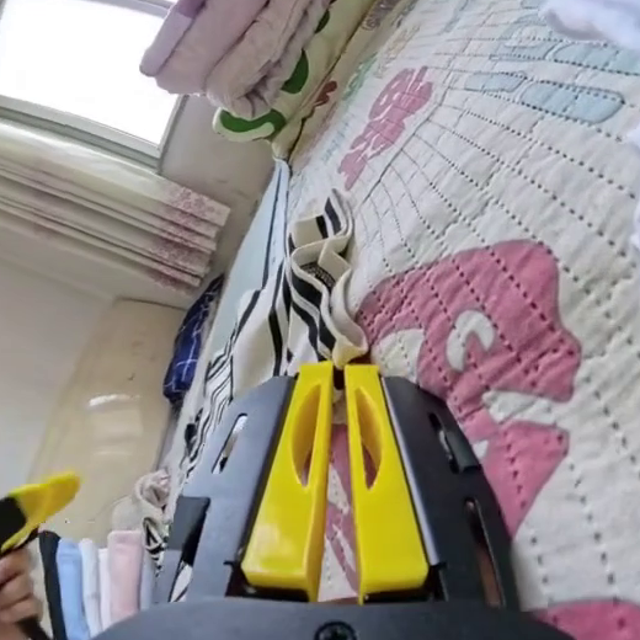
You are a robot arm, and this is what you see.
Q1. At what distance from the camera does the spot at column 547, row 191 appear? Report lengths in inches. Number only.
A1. 5.0

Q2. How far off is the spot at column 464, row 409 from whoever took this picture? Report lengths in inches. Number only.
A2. 5.0

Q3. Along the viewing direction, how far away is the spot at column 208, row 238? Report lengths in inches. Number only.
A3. 88.0

